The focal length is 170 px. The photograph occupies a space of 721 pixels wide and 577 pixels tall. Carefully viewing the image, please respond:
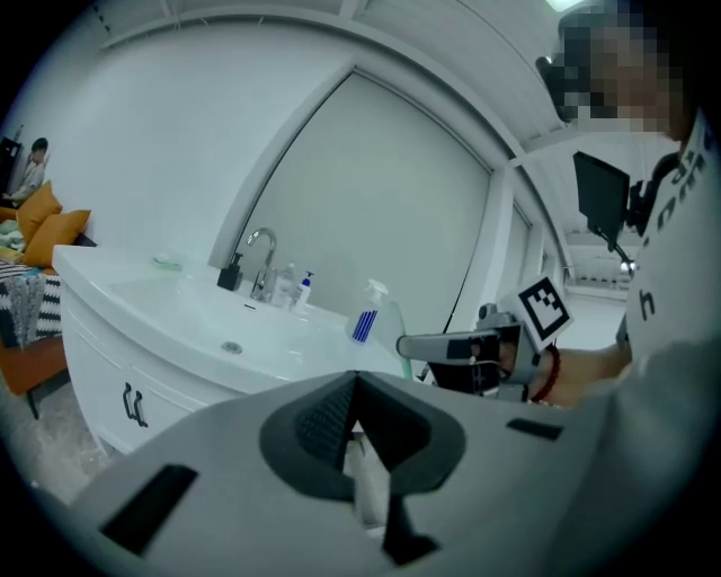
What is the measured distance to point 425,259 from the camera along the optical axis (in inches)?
44.55

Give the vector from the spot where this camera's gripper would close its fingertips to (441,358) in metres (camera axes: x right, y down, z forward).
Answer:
(0.075, 0.018, 0.046)

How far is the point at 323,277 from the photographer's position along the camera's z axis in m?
0.927

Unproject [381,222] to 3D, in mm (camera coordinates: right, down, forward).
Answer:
(139, -401, 995)

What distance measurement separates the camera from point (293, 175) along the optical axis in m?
0.801

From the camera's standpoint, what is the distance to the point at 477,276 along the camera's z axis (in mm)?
1208

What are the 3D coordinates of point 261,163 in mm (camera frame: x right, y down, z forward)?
(-457, -590, 637)

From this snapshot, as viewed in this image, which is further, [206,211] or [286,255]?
[286,255]

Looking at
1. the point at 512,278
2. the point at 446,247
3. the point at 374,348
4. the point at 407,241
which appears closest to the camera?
the point at 374,348

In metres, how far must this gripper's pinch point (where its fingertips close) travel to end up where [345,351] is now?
0.453

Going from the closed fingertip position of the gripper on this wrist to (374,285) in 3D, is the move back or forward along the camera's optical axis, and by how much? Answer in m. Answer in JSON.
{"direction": "forward", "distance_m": 0.531}

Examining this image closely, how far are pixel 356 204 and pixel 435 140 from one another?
96.9 centimetres

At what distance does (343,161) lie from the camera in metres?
0.875

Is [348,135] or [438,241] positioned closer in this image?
[348,135]

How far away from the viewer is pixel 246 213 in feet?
2.389

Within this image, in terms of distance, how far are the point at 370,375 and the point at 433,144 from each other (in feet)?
5.400

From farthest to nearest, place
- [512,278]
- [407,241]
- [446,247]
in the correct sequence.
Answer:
[512,278]
[446,247]
[407,241]

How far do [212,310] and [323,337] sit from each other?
1.368 feet

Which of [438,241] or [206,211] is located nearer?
[206,211]

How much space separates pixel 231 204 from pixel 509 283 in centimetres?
243.0

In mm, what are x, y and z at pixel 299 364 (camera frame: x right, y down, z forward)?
(-199, 256, 526)

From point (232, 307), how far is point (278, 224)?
496mm

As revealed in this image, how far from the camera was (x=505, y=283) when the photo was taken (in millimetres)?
1494

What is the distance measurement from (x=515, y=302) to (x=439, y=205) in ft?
4.146

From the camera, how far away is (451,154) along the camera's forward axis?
1.121 meters

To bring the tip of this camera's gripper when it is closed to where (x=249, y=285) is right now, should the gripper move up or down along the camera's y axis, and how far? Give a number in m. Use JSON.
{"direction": "up", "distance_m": 0.064}

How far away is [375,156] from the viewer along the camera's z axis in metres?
0.931
